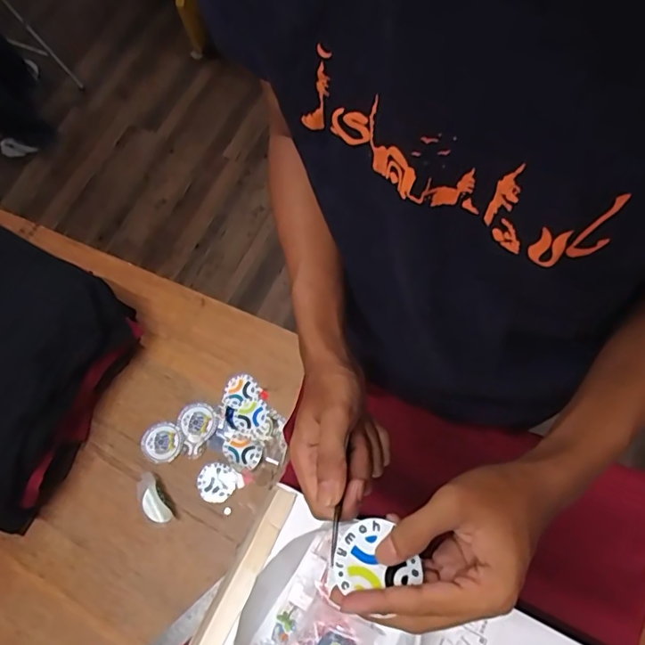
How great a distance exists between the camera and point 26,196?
200.7 cm

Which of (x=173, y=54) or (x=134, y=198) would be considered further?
(x=173, y=54)

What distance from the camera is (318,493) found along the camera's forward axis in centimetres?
35.7

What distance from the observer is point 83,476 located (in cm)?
76.1

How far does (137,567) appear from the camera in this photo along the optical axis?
69.7cm

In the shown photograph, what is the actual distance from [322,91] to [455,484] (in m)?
0.271

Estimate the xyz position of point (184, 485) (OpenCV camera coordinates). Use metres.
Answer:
(-0.200, 0.238, 0.735)

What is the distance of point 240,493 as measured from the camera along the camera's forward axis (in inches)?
28.46

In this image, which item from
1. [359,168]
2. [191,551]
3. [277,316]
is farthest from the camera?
[277,316]

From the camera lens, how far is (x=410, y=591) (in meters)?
0.305

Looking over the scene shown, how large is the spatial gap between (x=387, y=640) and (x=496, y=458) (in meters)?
0.304

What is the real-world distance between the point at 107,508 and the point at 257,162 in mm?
1467

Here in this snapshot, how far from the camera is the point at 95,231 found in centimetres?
190.1

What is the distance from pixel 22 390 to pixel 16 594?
29.3 centimetres

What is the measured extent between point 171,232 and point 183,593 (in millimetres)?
1422

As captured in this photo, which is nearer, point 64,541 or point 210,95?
point 64,541

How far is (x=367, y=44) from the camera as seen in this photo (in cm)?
31.2

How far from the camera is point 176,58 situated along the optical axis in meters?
2.207

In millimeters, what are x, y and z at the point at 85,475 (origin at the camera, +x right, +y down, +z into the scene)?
(-356, 230, 761)

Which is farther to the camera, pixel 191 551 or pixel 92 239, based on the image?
pixel 92 239

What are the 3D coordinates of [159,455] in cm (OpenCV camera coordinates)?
(-24.2, 19.7, 75.0)

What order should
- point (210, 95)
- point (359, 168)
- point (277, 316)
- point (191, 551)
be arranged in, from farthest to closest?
point (210, 95) → point (277, 316) → point (191, 551) → point (359, 168)

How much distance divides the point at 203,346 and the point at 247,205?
44.72 inches
